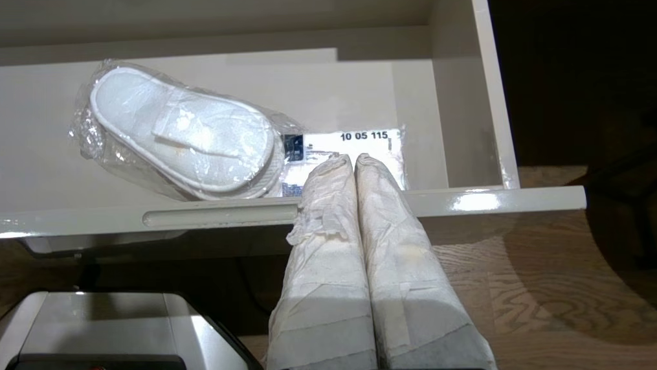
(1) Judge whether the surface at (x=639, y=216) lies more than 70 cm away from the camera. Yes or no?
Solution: yes
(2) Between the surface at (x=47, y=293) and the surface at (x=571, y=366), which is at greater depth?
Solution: the surface at (x=571, y=366)
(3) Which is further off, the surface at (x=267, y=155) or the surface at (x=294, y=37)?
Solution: the surface at (x=294, y=37)
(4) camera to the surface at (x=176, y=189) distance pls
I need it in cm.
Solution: about 53.9 cm
